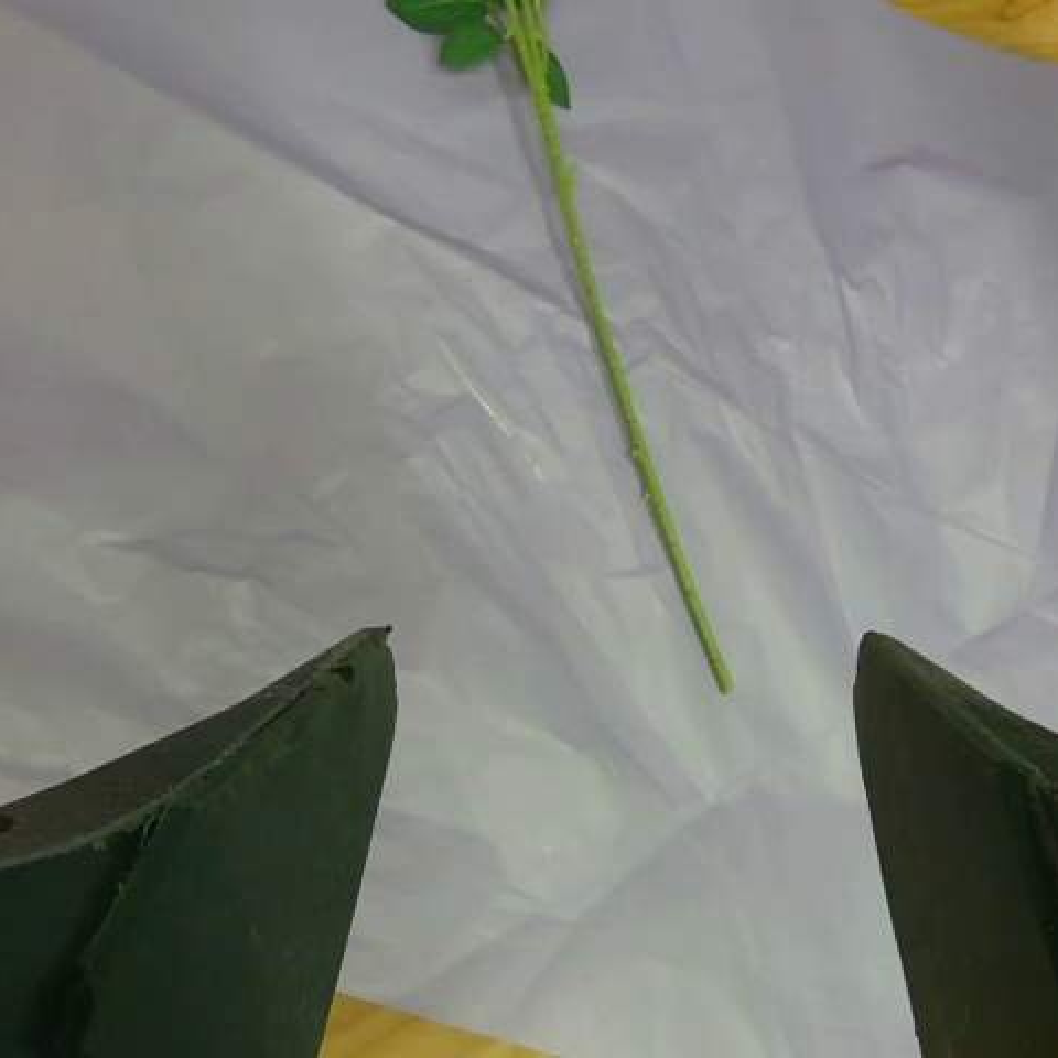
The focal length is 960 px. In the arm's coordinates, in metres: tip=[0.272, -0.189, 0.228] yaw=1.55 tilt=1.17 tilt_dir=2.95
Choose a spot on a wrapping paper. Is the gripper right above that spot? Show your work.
Wrapping paper: at (148, 408)
Spot straight below the gripper: (398, 721)
Gap right in the image: about -0.095 m
Gap up in the image: about 0.104 m
Image right, in the arm's axes = (cos(yaw), sin(yaw)) = (cos(1.55), sin(1.55)) = (0.021, 1.000)
Image up, in the arm's axes = (-sin(yaw), cos(yaw)) = (-1.000, 0.021)
Move = gap right * image right + gap up * image up = -0.095 * (0.021, 1.000) + 0.104 * (-1.000, 0.021) = (-0.106, -0.093) m
New position = tip + move = (0.272, -0.189) + (-0.106, -0.093) = (0.166, -0.282) m
Distance to move = sqrt((-0.106)^2 + (-0.093)^2) = 0.141 m
Lined up (within 0.02 m)? 0.141 >= 0.02, so no
